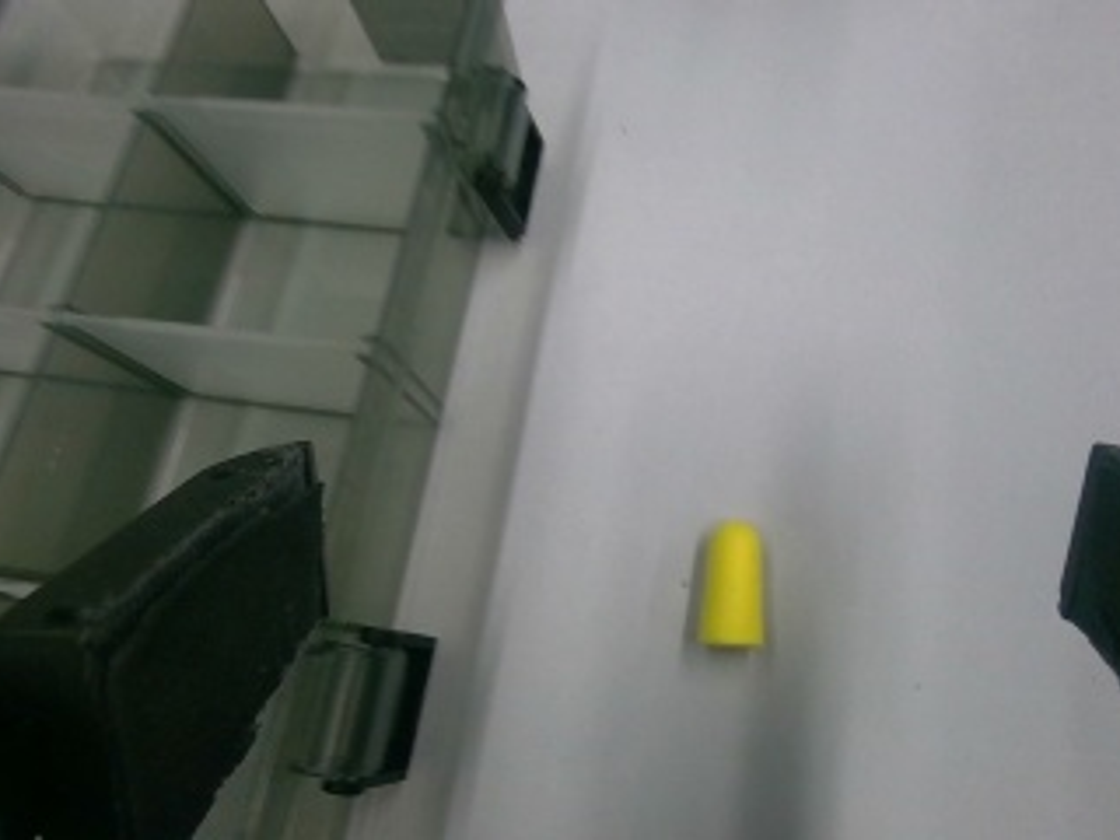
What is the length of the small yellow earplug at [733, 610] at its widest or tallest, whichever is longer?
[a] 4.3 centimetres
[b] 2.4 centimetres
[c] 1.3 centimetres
b

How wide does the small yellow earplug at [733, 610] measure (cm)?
1.1 centimetres

